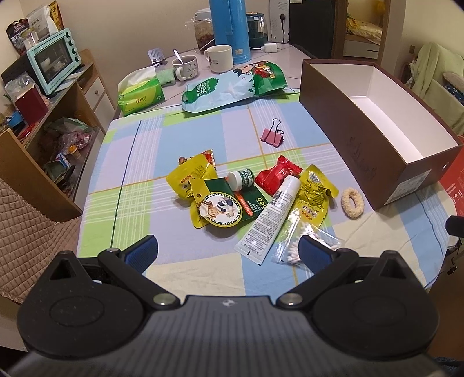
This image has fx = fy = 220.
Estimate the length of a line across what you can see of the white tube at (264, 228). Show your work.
True size ≈ 14.0 cm
Endpoints: (246, 257), (297, 178)
Apparent size = √((297 − 246)² + (257 − 178)²) = 94 px
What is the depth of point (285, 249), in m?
0.286
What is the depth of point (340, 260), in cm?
7.9
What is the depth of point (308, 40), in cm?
94.1
